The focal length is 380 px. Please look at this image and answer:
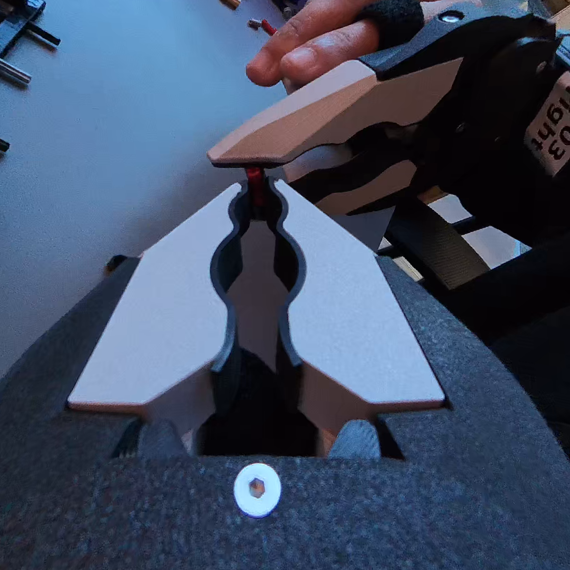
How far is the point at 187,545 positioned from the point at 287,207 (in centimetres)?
8.6

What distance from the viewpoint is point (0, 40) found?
0.158 m

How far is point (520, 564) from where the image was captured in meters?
0.051

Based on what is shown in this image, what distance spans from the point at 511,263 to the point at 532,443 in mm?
367

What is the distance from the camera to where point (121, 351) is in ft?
0.242

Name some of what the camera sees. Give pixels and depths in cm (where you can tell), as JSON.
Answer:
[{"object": "table", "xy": [103, 113], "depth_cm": 19.2}, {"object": "small red pin", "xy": [255, 182]}]

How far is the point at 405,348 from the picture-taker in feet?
0.256

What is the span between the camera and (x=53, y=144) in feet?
0.567

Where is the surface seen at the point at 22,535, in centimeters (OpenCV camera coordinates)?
(-3.2, 2.9, 4.9)

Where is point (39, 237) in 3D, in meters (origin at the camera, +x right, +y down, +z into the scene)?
(-0.110, -0.023, 0.162)

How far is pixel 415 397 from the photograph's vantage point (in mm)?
71

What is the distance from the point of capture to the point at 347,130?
0.137 m

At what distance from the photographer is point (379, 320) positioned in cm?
8.3
